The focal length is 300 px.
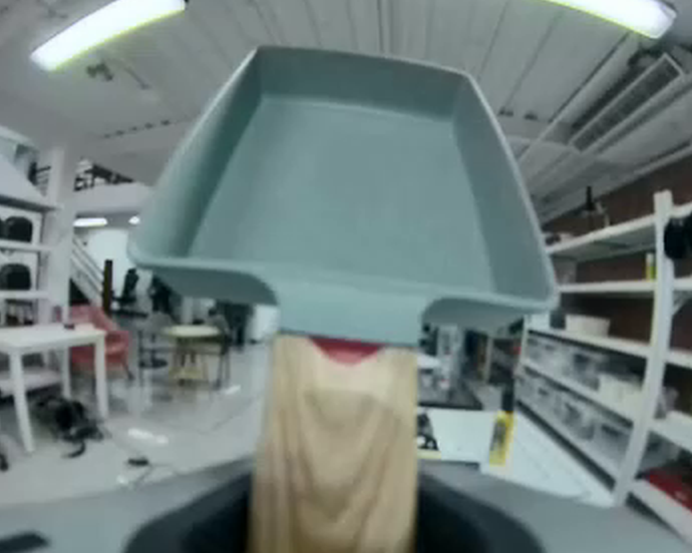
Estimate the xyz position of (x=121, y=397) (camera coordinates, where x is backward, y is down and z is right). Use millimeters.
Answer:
(-2468, 1196, -2295)

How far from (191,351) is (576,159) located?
485.6cm

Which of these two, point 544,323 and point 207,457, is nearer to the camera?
point 207,457

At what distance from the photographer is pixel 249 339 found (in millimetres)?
6076

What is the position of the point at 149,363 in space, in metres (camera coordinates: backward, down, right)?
(-3.746, 1.219, -2.846)

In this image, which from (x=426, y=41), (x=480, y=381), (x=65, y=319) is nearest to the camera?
(x=426, y=41)

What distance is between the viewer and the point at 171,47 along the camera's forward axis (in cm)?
176.7

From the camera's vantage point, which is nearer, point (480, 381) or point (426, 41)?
point (426, 41)

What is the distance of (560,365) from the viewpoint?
7.970ft

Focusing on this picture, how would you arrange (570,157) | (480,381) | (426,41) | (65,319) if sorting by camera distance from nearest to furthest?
1. (426,41)
2. (65,319)
3. (570,157)
4. (480,381)

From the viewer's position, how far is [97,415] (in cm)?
198.3

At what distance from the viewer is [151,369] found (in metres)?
3.50

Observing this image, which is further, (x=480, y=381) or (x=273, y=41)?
(x=480, y=381)

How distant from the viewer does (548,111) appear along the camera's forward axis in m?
2.19

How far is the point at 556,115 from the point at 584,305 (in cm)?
206.2

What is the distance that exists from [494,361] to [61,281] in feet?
21.50

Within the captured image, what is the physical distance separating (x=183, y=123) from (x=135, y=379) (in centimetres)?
301.0

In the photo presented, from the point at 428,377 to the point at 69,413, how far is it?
2828mm

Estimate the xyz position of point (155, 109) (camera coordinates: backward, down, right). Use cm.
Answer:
(-255.6, -173.1, -189.6)

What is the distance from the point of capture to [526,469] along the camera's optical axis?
64.1cm

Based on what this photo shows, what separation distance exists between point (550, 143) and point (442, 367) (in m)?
2.20

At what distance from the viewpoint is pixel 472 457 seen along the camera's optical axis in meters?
0.58

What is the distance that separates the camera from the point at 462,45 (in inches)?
67.49
